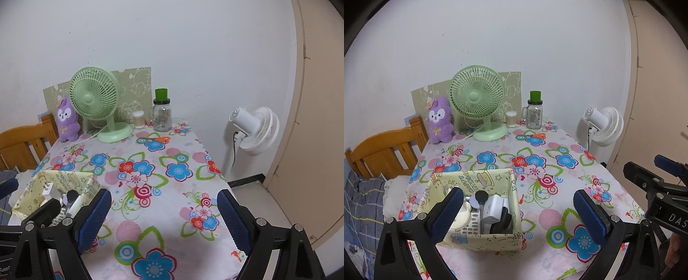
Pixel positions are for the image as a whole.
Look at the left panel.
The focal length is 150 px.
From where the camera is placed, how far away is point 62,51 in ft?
1.579

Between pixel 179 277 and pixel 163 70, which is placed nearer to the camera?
pixel 179 277

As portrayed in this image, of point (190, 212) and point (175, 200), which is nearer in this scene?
point (190, 212)

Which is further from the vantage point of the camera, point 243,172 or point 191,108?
point 243,172

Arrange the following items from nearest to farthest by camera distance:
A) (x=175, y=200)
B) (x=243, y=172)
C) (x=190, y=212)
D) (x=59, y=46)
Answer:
(x=190, y=212)
(x=175, y=200)
(x=59, y=46)
(x=243, y=172)

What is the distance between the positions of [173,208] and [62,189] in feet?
1.017

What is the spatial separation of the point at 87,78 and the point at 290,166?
143.5 cm

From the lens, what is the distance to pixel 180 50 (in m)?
0.630

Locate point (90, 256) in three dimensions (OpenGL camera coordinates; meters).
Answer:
(-0.167, -0.239, -0.201)

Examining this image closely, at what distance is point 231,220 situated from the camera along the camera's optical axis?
0.084 meters

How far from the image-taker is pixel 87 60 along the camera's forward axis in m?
0.552

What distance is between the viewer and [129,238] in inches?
9.95

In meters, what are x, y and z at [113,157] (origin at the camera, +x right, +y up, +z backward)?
(-0.213, -0.061, -0.506)

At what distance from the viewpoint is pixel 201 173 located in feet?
1.422

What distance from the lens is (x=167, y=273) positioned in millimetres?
189

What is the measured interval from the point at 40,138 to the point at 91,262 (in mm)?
808

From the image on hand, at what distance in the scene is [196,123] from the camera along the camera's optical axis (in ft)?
2.777

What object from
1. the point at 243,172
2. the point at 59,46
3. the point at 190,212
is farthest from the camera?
the point at 243,172

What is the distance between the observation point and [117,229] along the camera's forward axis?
269 mm

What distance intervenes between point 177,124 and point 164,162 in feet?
0.989

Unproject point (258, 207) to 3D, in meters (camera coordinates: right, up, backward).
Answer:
(0.778, -0.576, -1.055)

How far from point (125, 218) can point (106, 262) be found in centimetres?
12.0

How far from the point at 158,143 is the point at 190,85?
368mm
